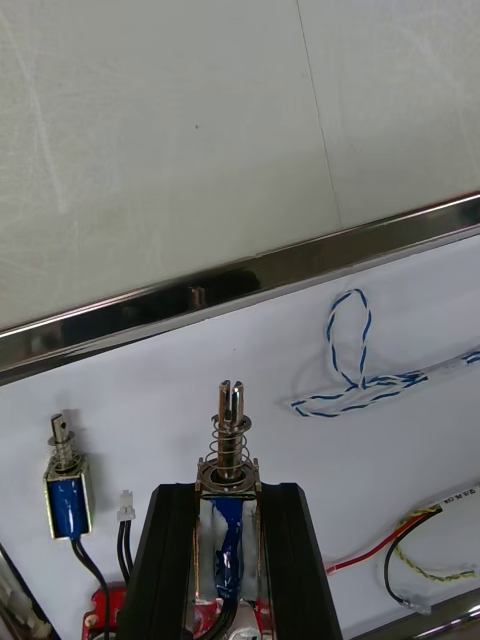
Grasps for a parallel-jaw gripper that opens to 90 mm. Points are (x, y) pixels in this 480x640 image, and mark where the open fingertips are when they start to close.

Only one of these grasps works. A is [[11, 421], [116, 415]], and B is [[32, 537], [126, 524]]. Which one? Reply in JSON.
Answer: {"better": "B", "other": "slips"}

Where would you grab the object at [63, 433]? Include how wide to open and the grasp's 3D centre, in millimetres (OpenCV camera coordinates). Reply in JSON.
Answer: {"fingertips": [[30, 513], [122, 499]], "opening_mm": 38, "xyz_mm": [-65, 83, 165]}

